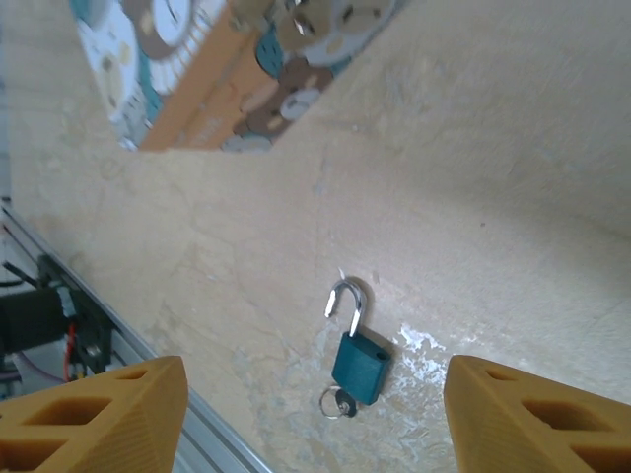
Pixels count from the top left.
Input: Is the padlock at 360,360 more in the foreground than the desk at 493,197? Format: JSON
Output: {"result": false}
Input: distance camera point 177,135
Give it in inches. Format: JSON
Output: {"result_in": 6.3}
Input: Give the depth of point 304,219 relative to the camera. Give it in inches. Format: JSON
Output: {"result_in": 7.9}
Input: How far is the desk at 493,197 away from the padlock at 360,360 in inches? Format: JSON
Output: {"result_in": 3.5}
